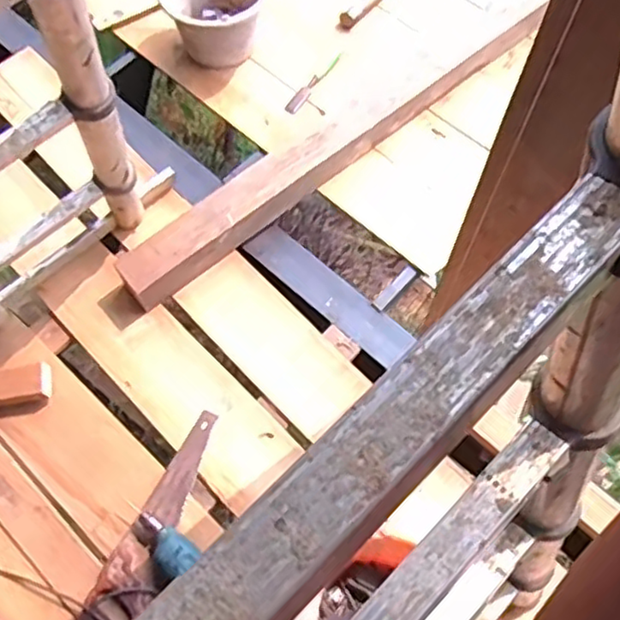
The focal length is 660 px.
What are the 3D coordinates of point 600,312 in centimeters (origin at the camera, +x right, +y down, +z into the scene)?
(18.4, 0.1, 42.0)

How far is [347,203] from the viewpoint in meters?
1.618

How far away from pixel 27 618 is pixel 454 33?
5.637 feet

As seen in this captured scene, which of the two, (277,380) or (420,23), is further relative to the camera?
(420,23)

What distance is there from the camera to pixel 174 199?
163.4cm

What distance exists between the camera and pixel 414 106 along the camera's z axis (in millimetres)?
1712

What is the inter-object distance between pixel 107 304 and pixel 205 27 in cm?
78.1

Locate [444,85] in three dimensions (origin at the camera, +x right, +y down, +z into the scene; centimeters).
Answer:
(35.1, -58.6, 172.9)

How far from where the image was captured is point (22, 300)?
151.5 centimetres

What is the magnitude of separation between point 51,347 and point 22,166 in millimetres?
476

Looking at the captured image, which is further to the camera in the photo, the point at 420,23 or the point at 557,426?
the point at 420,23

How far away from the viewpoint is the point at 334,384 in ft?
4.765

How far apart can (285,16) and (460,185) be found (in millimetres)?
658

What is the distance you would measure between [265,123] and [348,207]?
0.317 metres

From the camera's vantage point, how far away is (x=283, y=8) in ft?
5.864

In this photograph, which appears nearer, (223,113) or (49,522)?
(49,522)

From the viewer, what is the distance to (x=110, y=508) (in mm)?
1314

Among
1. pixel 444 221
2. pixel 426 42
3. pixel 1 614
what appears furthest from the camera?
pixel 426 42

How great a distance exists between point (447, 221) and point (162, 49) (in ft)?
2.932

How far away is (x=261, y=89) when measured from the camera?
1.749m

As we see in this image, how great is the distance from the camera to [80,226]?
161.1cm

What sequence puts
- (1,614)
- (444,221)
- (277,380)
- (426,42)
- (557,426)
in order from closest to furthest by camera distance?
(557,426), (1,614), (277,380), (444,221), (426,42)

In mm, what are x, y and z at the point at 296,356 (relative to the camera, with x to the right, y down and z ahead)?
(-30, 104, 1482)
